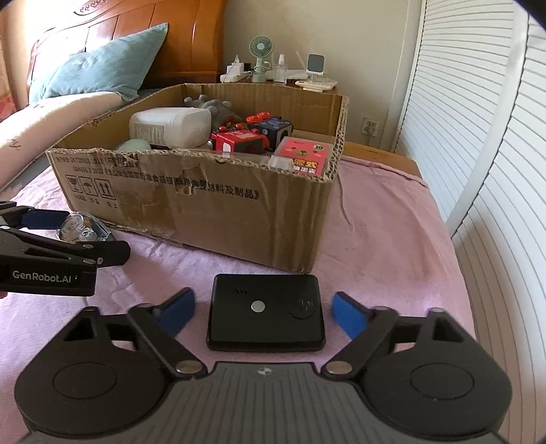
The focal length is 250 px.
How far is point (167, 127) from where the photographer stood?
0.24 m

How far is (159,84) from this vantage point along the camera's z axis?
0.94m

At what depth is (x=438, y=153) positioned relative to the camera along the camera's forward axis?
1.994 feet

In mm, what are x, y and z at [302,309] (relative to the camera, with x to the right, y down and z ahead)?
(21, 42, 138)

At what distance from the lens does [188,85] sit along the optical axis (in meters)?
0.33

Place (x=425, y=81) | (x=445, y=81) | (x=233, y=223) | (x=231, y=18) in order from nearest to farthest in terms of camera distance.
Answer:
1. (x=233, y=223)
2. (x=445, y=81)
3. (x=425, y=81)
4. (x=231, y=18)

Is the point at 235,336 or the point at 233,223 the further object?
the point at 233,223

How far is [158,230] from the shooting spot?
0.18 metres

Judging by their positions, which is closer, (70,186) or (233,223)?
(233,223)

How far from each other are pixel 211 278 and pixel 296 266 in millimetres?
58

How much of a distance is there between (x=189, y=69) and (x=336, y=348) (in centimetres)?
114.6

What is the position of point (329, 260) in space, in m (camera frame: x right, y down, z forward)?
(0.047, 0.019, 0.183)

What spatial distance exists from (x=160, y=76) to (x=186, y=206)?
1123 mm

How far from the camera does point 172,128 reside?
0.778 ft

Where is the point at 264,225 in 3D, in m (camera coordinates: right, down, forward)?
(0.000, -0.005, 0.144)

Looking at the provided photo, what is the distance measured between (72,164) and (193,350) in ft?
0.57

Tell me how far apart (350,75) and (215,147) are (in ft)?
3.46

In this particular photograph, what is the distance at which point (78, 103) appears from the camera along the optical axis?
1.923 feet

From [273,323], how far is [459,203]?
20.19 inches

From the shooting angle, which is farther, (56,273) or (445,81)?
(445,81)

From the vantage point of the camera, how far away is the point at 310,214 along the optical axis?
129 mm

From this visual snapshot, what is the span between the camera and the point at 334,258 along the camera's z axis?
0.18 meters

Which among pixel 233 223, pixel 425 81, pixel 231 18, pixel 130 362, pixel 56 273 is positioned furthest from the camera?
pixel 231 18
